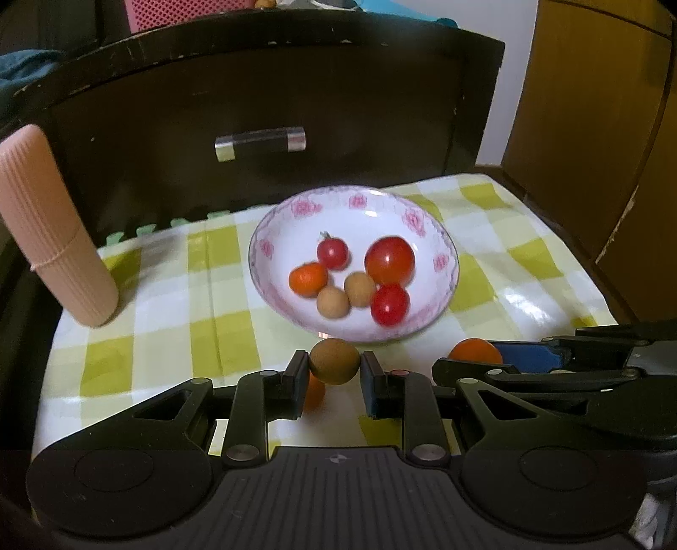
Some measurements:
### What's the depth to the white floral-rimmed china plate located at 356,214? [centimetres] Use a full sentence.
From where the picture was taken, the white floral-rimmed china plate located at 356,214 is about 33.2 centimetres away.

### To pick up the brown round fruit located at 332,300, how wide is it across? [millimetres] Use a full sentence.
Width-wise, the brown round fruit located at 332,300 comes in at 25 millimetres.

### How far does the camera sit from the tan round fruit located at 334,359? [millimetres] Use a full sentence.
The distance between the lens and the tan round fruit located at 334,359 is 149 millimetres.

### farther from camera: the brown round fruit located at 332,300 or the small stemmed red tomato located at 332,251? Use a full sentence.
Comparing how far the brown round fruit located at 332,300 and the small stemmed red tomato located at 332,251 are from the camera, the farther is the small stemmed red tomato.

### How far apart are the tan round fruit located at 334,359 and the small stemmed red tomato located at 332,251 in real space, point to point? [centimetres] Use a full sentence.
The distance separating the tan round fruit located at 334,359 and the small stemmed red tomato located at 332,251 is roughly 14.7 centimetres.

